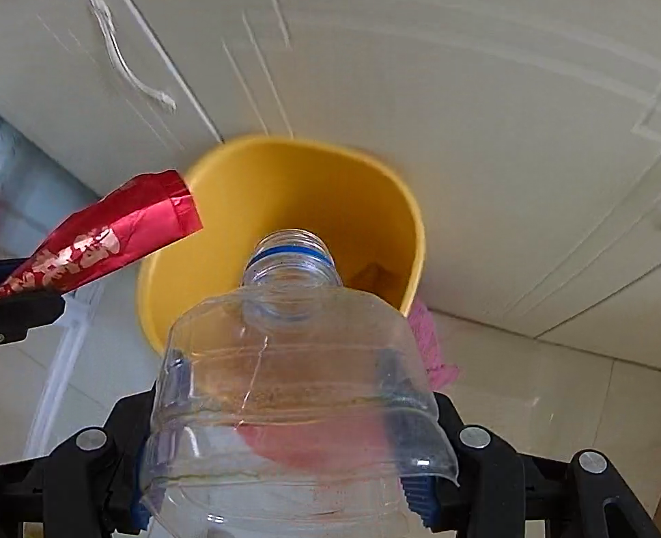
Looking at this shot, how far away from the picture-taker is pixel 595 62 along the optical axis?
153 millimetres

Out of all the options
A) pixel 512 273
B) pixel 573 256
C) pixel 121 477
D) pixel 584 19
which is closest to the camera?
pixel 121 477

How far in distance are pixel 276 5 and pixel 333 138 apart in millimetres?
132

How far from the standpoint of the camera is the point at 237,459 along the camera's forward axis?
0.070 metres

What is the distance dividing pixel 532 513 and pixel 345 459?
0.138 feet

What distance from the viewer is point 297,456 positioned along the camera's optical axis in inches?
2.77

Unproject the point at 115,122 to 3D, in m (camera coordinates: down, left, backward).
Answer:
(-0.162, 0.236, -0.401)

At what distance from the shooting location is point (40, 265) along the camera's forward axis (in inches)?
5.96

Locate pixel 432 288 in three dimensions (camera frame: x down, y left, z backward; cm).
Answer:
(3.0, -15.0, -60.7)

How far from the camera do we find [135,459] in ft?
0.238

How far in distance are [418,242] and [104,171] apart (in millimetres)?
537

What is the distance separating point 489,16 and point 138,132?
1.249 ft

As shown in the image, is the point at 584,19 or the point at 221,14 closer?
the point at 584,19

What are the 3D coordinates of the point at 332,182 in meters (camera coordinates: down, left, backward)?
(-0.078, -0.003, -0.376)

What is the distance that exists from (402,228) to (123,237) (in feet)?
0.689

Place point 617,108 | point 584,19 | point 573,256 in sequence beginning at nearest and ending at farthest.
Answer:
point 584,19 < point 617,108 < point 573,256

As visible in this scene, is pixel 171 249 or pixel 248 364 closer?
pixel 248 364

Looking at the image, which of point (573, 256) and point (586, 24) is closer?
point (586, 24)

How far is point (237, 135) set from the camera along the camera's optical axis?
359mm

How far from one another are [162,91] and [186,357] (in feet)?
1.004

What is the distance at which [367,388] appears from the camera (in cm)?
8.0

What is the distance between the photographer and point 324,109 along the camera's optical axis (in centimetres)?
28.1

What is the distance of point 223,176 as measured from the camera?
1.214 ft
